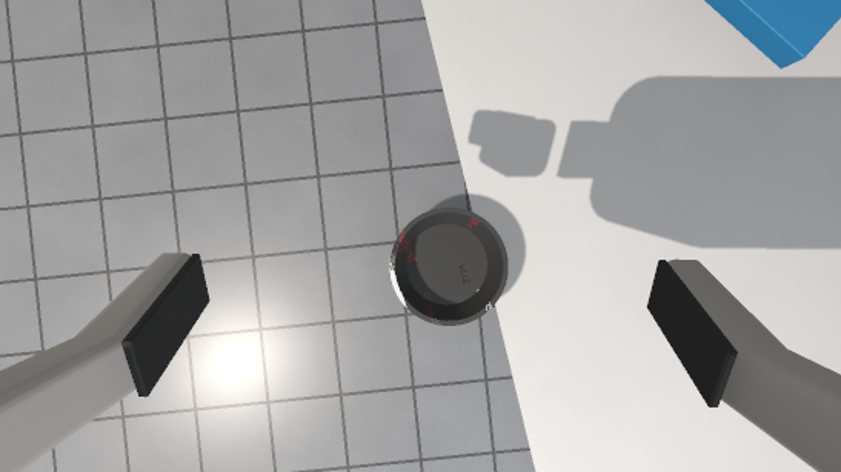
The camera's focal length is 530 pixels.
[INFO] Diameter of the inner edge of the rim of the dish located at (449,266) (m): 0.051
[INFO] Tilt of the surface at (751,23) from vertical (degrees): 1
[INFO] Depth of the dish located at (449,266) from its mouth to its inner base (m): 0.020
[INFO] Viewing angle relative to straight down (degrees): 0
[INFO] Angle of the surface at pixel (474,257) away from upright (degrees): 90
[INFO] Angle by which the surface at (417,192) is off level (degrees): 0
